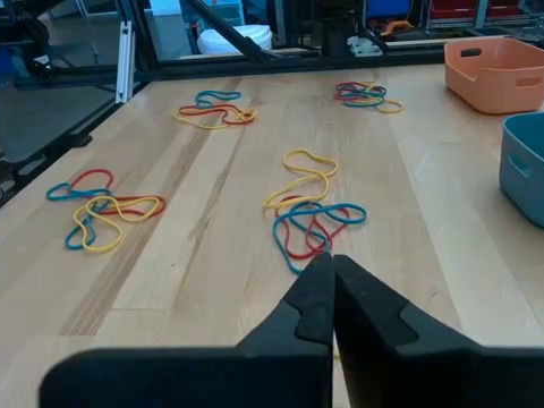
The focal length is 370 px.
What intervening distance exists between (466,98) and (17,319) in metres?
0.535

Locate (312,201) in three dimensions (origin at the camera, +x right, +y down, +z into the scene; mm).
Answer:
(38, -3, 341)

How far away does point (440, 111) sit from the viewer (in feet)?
1.541

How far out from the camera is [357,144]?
42.2cm

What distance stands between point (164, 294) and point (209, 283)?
32 millimetres

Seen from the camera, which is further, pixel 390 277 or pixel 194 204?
pixel 194 204

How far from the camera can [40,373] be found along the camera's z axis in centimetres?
23.1

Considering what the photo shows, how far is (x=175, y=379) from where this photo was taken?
36mm

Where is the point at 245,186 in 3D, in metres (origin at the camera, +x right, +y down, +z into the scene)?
(-0.026, -0.018, 0.376)

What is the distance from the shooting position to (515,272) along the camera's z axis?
0.242 m

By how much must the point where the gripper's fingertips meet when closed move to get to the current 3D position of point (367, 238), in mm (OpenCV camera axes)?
(58, 9, 182)

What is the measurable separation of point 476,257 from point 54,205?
0.394m

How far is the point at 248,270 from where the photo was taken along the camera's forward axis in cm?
27.8

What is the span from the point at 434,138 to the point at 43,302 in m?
0.405

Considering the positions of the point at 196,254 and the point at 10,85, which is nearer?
the point at 196,254

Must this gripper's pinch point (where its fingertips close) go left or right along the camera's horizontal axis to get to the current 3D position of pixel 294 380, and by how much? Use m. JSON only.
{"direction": "left", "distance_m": 0.017}

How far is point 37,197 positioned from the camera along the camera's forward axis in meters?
0.407

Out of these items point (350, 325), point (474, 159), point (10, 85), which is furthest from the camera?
point (10, 85)

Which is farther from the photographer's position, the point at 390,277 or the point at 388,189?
the point at 388,189

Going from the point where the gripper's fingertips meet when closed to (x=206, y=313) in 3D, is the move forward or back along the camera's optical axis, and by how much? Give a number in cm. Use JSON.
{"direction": "forward", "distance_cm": 14.3}

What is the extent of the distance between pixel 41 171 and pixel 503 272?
0.493m

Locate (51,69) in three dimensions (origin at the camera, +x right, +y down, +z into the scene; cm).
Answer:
(-44.8, -27.4, 78.5)

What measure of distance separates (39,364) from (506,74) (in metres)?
0.516

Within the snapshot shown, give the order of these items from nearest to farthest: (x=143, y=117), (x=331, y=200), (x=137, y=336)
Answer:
(x=137, y=336) → (x=331, y=200) → (x=143, y=117)

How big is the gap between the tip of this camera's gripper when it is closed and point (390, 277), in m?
0.163

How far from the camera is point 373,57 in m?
0.654

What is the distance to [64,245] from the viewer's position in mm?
333
